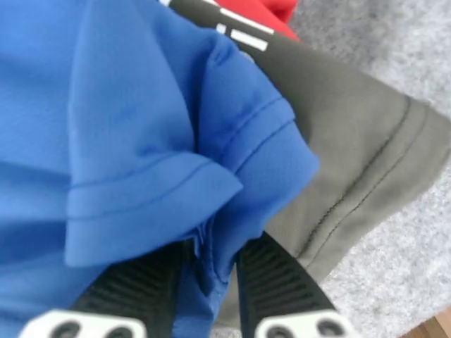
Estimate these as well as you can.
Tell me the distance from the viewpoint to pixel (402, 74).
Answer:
Approximately 156 mm.
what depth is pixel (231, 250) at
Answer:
Approximately 107 mm.
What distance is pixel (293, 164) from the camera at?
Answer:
Approximately 94 mm.
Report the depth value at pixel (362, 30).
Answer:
Approximately 149 mm.
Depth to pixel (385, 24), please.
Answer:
Approximately 147 mm.
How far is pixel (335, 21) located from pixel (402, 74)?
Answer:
Approximately 42 mm.
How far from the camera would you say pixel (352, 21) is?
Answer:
Approximately 148 mm.
